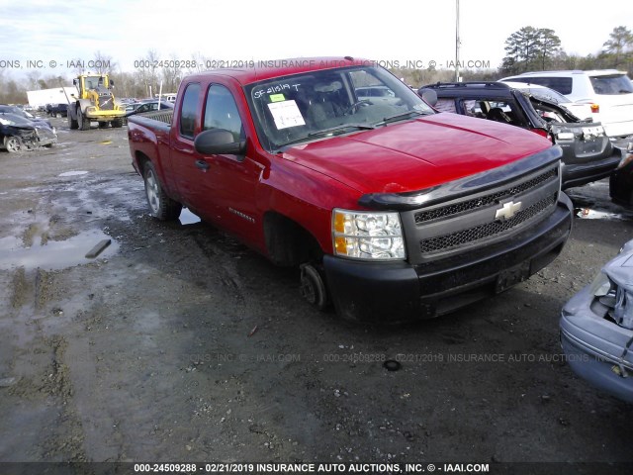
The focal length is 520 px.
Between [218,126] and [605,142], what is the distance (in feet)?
16.5

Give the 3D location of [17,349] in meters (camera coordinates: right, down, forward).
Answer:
(-2.22, 0.83, 3.85)

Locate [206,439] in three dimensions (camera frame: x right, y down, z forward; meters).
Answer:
(-0.58, 1.07, 2.73)

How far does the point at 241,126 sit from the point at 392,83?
159cm

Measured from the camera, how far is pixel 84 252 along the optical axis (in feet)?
19.7

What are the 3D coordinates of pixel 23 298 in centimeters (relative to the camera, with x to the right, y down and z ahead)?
(-272, 56, 480)

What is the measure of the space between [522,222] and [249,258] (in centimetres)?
285

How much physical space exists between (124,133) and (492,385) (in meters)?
25.8

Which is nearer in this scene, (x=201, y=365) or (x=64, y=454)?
(x=64, y=454)

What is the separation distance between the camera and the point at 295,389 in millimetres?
3115

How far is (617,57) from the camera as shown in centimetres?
3841

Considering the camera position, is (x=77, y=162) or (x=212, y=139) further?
(x=77, y=162)

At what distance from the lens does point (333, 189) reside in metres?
3.18

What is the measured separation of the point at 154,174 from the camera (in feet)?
21.8

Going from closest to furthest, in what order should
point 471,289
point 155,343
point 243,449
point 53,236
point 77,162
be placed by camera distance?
point 243,449 → point 471,289 → point 155,343 → point 53,236 → point 77,162

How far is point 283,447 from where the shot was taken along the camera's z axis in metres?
2.64

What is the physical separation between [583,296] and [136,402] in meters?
2.59

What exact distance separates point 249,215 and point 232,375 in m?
1.37

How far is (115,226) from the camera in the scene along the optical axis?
23.2ft

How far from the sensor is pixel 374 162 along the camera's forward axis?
332 cm

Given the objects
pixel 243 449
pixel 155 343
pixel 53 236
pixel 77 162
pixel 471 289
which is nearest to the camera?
pixel 243 449

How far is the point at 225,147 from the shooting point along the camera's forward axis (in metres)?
3.97

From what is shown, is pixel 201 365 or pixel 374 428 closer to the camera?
pixel 374 428
